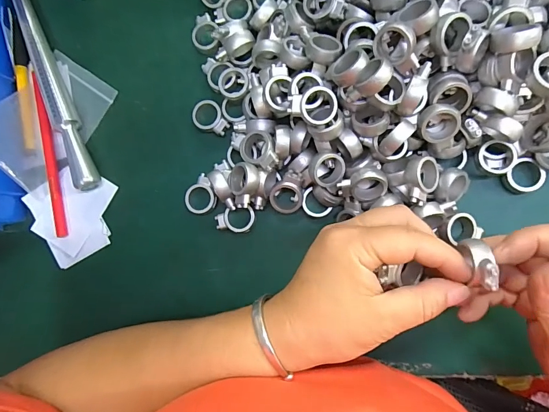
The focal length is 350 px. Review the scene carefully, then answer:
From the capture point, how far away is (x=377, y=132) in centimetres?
24.7

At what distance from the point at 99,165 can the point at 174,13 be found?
15.4 centimetres

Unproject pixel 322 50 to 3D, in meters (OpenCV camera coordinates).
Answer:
(0.034, -0.111, 0.252)

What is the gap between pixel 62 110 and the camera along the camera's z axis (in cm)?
30.9

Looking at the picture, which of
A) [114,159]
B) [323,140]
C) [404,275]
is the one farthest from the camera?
[114,159]

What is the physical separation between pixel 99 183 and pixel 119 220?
37mm

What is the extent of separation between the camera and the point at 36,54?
31.8 centimetres

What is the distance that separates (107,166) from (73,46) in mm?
117

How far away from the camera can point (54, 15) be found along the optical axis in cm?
33.2

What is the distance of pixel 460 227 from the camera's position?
0.271 meters

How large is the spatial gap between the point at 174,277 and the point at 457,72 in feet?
0.877

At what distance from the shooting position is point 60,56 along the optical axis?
330 mm

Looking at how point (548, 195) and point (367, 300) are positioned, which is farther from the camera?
point (548, 195)

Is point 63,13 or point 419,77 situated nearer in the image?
point 419,77

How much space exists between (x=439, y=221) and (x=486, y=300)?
60mm

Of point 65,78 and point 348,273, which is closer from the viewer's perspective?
point 348,273

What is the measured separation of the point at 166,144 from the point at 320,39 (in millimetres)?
157

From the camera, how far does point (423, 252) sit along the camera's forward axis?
18.4 centimetres

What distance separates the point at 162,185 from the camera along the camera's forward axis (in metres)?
0.312

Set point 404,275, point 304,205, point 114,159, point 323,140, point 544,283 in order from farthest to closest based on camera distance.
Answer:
1. point 114,159
2. point 304,205
3. point 323,140
4. point 404,275
5. point 544,283

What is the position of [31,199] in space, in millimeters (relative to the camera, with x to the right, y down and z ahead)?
(-219, -6, 317)

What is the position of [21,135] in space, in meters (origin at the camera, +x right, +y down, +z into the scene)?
(-0.230, -0.064, 0.319)

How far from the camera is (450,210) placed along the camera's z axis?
248 mm
